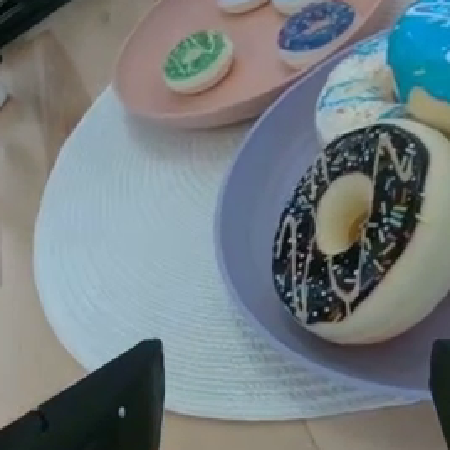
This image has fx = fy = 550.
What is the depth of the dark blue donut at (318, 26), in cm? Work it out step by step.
True span ~ 4.4 cm
Opposite edges: (279, 38), (354, 13)
Apparent span = sqrt((354 - 279)**2 + (38 - 13)**2) = 79 px
Depth = focal length * true span / apparent span = 550 * 4.4 / 79 = 30.6 cm
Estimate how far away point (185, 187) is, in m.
0.308
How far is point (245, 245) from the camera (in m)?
0.243
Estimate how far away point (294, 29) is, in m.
0.319
